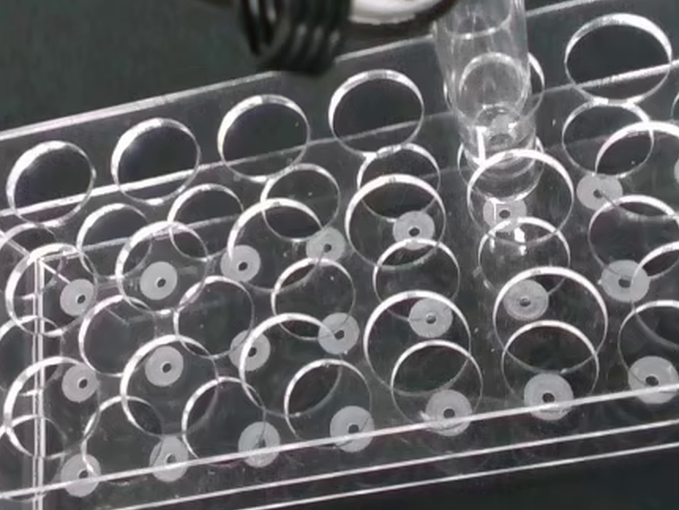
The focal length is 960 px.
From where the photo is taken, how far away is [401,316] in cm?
24.8

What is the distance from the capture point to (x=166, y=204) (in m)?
0.27

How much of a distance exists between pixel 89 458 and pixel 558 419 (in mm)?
118

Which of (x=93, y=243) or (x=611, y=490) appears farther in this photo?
(x=93, y=243)

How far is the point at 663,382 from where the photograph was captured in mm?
232

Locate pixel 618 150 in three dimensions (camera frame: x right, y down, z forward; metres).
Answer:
(0.071, -0.027, 0.252)

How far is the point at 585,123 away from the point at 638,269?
4.2cm

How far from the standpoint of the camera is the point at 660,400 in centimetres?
23.1

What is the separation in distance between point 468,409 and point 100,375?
0.320ft

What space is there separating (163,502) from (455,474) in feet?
0.24

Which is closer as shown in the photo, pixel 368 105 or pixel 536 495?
pixel 536 495

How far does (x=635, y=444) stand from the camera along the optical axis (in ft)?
0.75

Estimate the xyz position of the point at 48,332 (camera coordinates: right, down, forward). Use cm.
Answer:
(-8.0, 2.1, 26.4)

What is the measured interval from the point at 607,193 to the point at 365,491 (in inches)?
3.78

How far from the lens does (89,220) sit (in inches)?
10.52

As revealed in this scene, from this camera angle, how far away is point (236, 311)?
25.7cm

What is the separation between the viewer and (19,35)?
313 millimetres

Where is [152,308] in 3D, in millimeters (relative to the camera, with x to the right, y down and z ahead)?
(-51, 15, 262)

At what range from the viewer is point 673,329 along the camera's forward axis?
0.773 feet

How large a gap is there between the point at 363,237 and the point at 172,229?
0.05 meters
